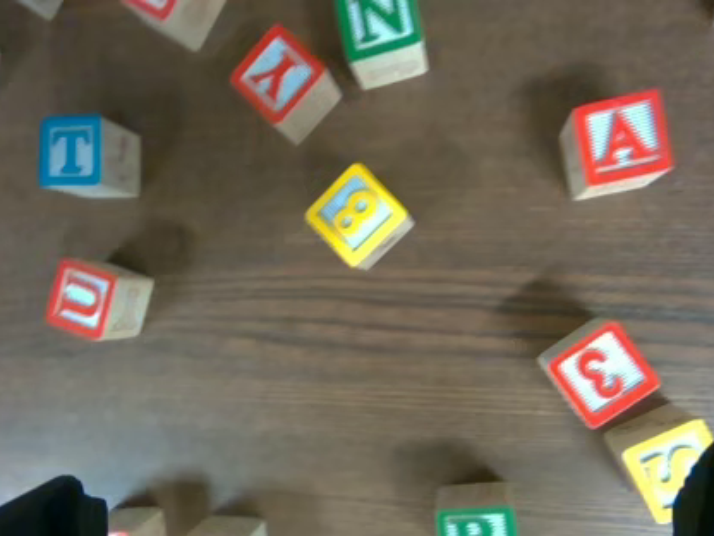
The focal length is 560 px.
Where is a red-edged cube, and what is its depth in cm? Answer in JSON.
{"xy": [603, 377], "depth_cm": 20.7}
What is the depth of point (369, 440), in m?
0.255
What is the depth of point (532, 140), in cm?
23.8
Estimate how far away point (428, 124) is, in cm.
24.6
